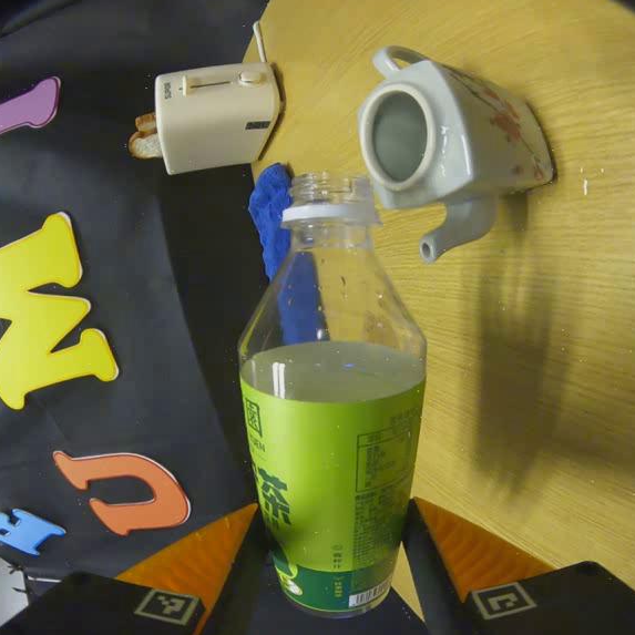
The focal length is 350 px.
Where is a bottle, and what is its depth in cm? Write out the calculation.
Pixel: (333, 350)
Edges: (243, 390), (422, 399)
Size in pixels = √((422 - 243)² + (399 - 390)²) = 179 px
Actual size ≈ 5.1 cm
Distance = focal length × actual size / size in pixels = 350 × 5.1 / 179 = 10.0 cm
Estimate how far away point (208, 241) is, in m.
0.528
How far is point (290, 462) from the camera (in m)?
0.096
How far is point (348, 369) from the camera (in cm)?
9.0
